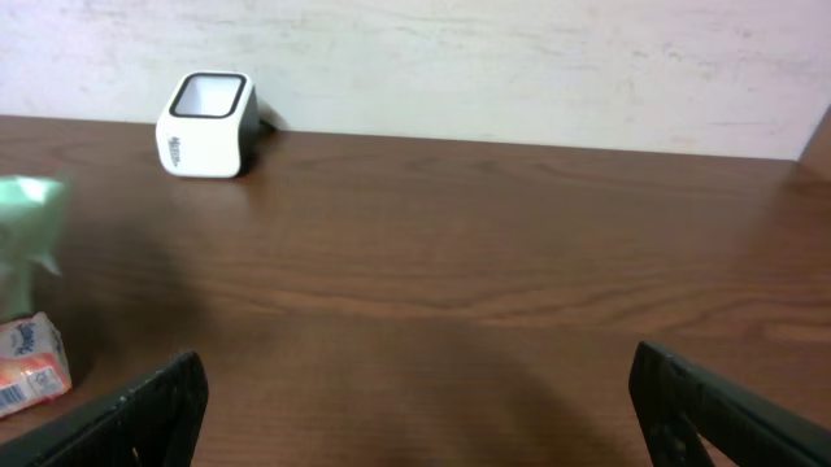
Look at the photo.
Input: Which object lies further away from the lens, the small orange packet at (27, 363) or the white scanner at (207, 125)?
(A) the small orange packet
(B) the white scanner
Output: (B) the white scanner
Input: How much jaw opening does the white scanner at (207, 125) require?
(A) 0.01 meters
(B) 0.11 meters
(C) 0.05 meters
(D) 0.03 meters
Output: (B) 0.11 meters
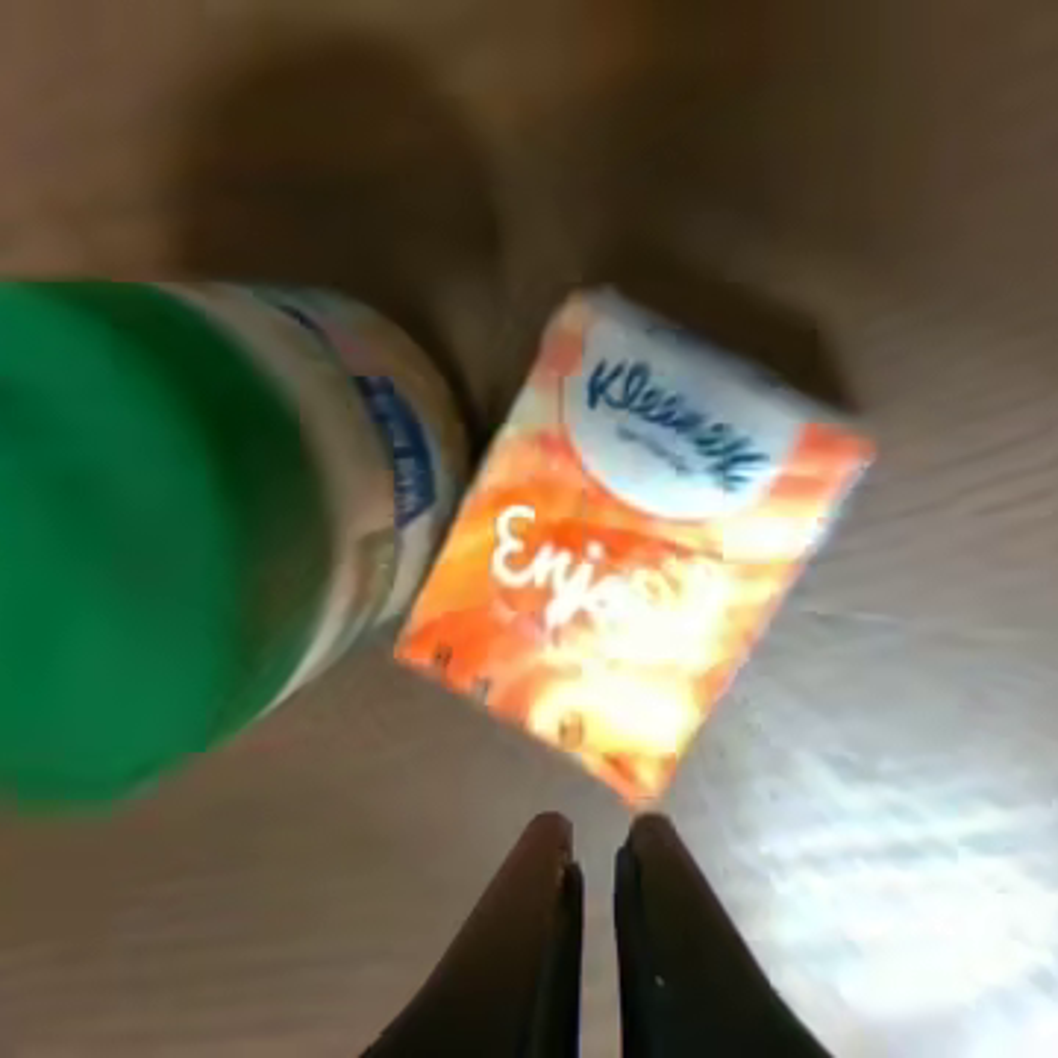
Input: Which object lies further away from the lens, the orange Kleenex tissue pack at (627, 553) or the green lid at (27, 530)?
(A) the green lid
(B) the orange Kleenex tissue pack
Output: (B) the orange Kleenex tissue pack
Input: How much jaw opening does the orange Kleenex tissue pack at (627, 553) require?
(A) 0.09 meters
(B) 0.05 meters
Output: (B) 0.05 meters
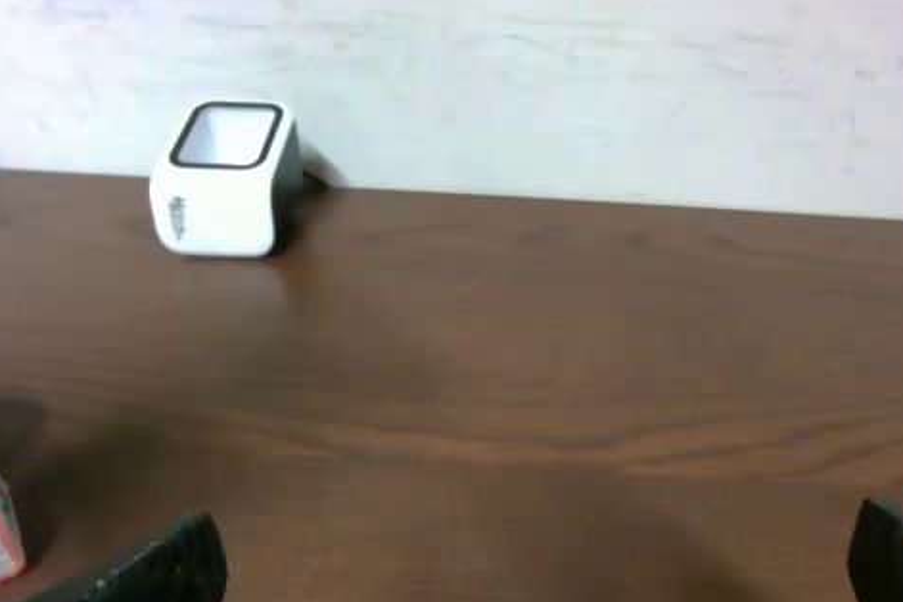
Input: How much jaw opening does the scanner at (227, 177) require?
(A) 0.33 meters
(B) 0.11 meters
(C) 0.19 meters
(D) 0.06 meters
Output: (B) 0.11 meters
